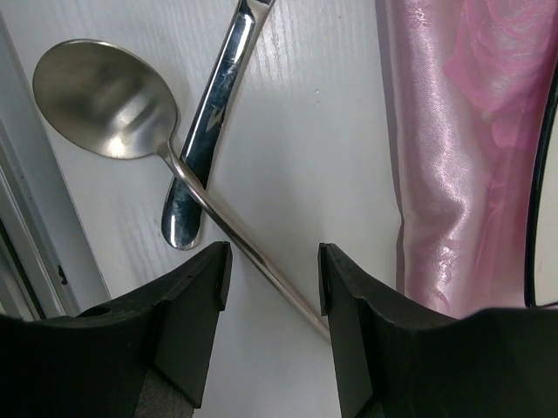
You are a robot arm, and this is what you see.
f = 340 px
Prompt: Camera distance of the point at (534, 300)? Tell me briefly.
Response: I'd estimate 6.5 inches.

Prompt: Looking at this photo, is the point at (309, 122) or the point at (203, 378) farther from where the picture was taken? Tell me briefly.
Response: The point at (309, 122), I'd say.

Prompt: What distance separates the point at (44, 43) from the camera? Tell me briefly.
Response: It's 5.4 inches away.

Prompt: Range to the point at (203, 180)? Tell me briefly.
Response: Estimated at 6.2 inches.

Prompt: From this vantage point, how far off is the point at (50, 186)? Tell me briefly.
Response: Roughly 6.1 inches.

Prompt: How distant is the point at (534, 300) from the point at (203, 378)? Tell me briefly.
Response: About 6.3 inches apart.

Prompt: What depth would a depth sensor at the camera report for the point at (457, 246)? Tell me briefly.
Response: 6.8 inches, roughly.

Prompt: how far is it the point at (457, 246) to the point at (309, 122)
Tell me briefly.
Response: Roughly 3.9 inches in a straight line.

